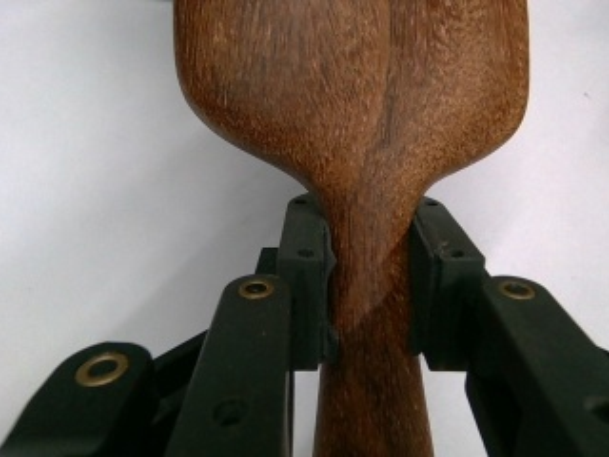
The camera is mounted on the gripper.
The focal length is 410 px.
Query: From the camera's point of view, which is nearer: pixel column 541, row 307 or pixel column 177, row 111?
Result: Pixel column 541, row 307.
Query: Which is the more distant of pixel column 19, row 23 and pixel column 124, row 248?
Result: Pixel column 19, row 23.
Query: need distance pixel column 177, row 111 to pixel column 187, row 377
Result: 12.9 cm.
Query: From where this photo was taken, how far away is pixel column 37, row 170?
Result: 15.5 cm.
Query: Estimate the distance between the camera and pixel column 446, row 431.
Result: 14.4 cm.
Query: Please tell me the depth of pixel column 187, row 377 as seen from the camera.
Result: 7.1 cm.
